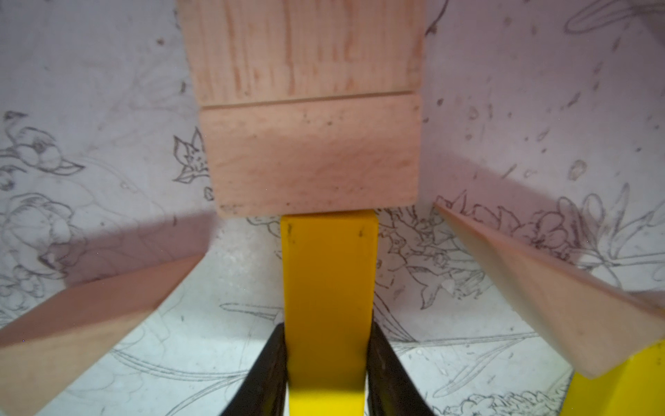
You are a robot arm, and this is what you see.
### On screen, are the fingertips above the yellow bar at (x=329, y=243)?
No.

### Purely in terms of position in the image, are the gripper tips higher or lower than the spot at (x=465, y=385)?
In the image, the gripper tips appear higher than the spot at (x=465, y=385).

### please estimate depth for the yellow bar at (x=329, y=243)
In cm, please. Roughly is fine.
The camera depth at the yellow bar at (x=329, y=243) is 7 cm.

